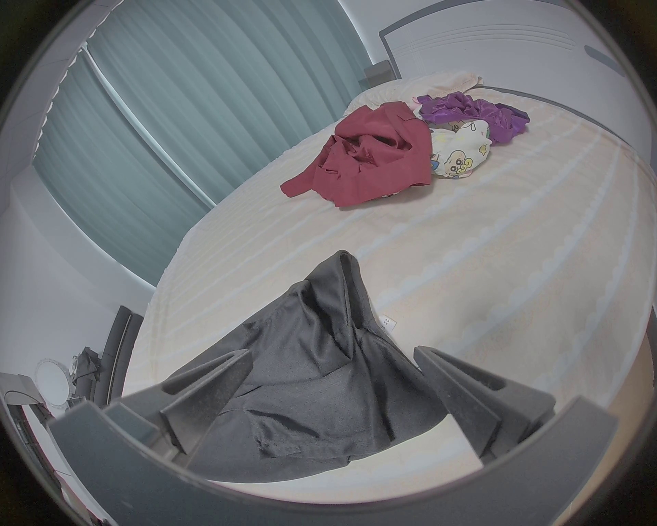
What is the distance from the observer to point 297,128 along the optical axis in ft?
3.889

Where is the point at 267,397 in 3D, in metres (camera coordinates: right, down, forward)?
(-0.068, 0.149, 0.163)

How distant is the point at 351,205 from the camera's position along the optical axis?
304 mm

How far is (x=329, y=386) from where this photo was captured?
141mm

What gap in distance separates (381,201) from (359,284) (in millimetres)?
150

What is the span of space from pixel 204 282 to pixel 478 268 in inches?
23.23

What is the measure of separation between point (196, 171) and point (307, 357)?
1.708 metres

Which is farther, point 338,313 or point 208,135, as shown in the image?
point 208,135

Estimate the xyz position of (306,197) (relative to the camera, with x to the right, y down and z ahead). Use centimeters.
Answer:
(-5.3, -16.3, 42.0)

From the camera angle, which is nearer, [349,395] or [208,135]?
[349,395]

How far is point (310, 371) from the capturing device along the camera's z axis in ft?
0.510

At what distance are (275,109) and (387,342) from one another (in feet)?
5.198

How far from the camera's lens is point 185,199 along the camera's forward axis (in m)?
1.284

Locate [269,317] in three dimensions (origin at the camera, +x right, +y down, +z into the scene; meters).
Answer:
(-0.080, 0.074, 0.229)

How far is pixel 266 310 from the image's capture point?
24.2 cm

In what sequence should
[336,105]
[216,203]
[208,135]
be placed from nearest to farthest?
[208,135]
[336,105]
[216,203]

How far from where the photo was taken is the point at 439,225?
199 millimetres

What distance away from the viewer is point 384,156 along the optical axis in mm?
254

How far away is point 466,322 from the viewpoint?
13.0 cm

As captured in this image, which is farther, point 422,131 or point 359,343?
point 422,131

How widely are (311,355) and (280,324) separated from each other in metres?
0.073

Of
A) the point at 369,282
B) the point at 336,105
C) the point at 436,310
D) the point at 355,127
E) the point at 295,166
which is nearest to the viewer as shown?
the point at 436,310

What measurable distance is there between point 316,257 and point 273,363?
15.8 centimetres
